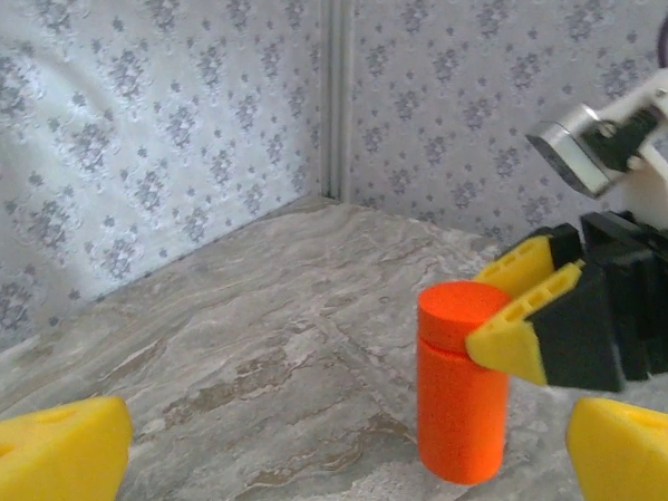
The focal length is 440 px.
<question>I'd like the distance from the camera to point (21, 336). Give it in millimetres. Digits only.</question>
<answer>442</answer>
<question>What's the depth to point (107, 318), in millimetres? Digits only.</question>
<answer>464</answer>
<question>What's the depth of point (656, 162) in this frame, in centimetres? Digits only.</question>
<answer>18.5</answer>
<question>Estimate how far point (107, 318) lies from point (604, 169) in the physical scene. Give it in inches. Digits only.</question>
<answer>18.3</answer>
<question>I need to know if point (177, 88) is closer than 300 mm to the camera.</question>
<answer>no</answer>
